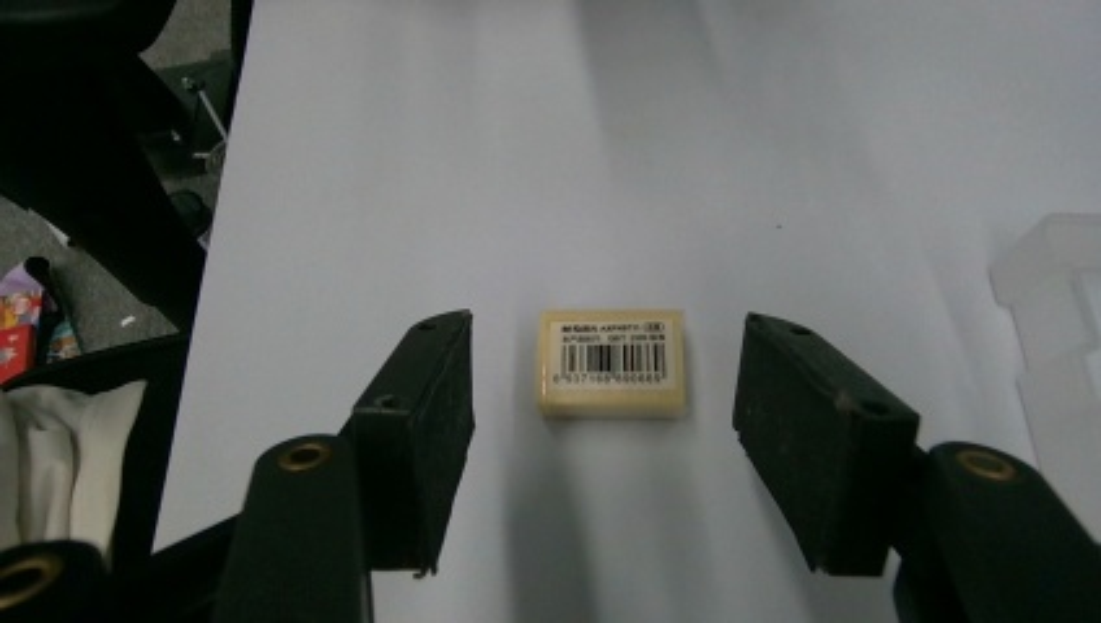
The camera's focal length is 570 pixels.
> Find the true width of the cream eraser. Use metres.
0.031 metres.
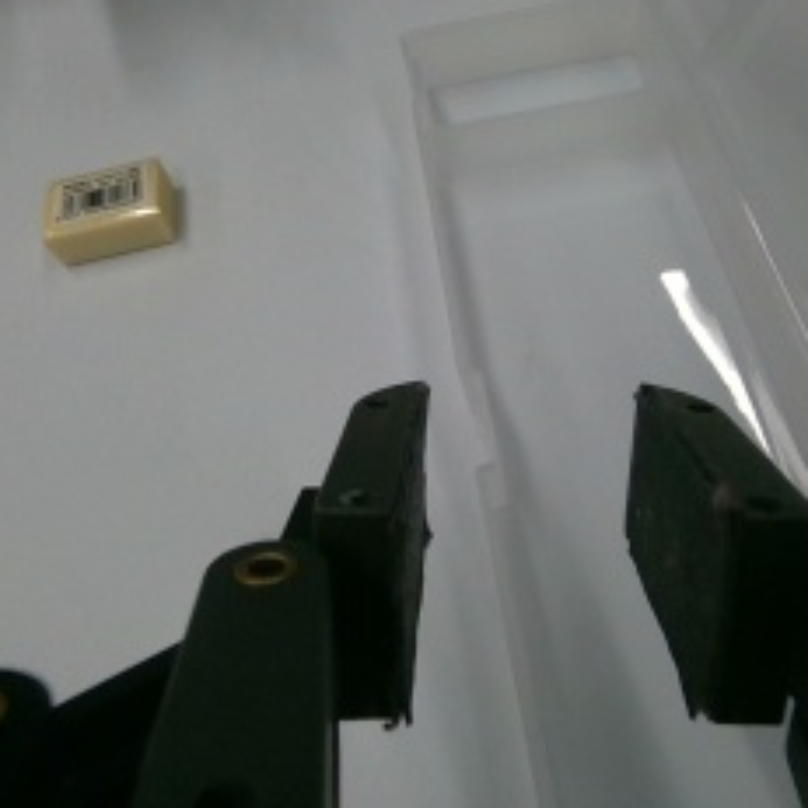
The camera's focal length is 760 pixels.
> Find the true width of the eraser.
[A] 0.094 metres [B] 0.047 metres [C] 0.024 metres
[C] 0.024 metres
